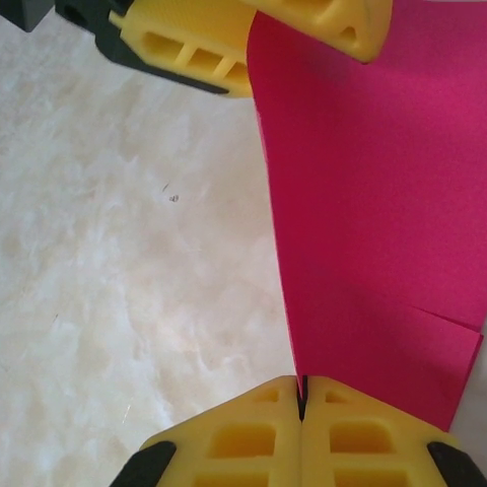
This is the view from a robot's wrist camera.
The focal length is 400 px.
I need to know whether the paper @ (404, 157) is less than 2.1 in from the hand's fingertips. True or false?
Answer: False
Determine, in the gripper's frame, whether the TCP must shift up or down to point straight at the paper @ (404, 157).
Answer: Up
